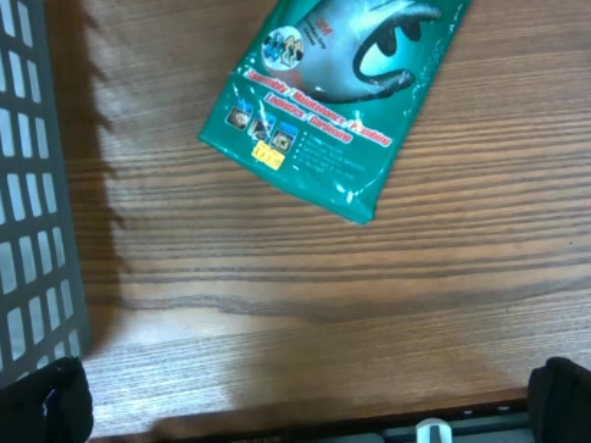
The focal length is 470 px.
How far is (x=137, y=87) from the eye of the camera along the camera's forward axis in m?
0.353

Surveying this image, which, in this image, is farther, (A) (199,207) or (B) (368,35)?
(A) (199,207)

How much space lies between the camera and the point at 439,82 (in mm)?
346

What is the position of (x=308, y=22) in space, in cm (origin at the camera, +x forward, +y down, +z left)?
(32.7, -14.0, -0.9)

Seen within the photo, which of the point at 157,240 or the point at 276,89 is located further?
the point at 157,240

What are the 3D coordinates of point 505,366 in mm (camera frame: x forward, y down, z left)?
(369, 117, -170)

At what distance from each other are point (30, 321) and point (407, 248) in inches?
10.08

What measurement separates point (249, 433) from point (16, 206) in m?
0.245

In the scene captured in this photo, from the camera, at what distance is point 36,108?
1.009ft

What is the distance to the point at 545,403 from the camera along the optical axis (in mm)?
91

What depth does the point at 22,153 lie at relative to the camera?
28.0 cm

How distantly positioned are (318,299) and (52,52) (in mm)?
275

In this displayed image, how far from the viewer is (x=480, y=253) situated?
1.178ft

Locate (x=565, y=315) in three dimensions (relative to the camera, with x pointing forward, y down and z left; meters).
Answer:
(0.362, 0.075, -0.217)

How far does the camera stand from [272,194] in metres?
0.359

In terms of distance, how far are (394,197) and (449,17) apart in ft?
0.447

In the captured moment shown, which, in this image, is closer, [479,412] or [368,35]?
[368,35]

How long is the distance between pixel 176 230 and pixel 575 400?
318mm

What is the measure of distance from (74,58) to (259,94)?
0.474ft

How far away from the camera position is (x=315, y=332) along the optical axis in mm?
370

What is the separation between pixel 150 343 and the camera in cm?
37.5
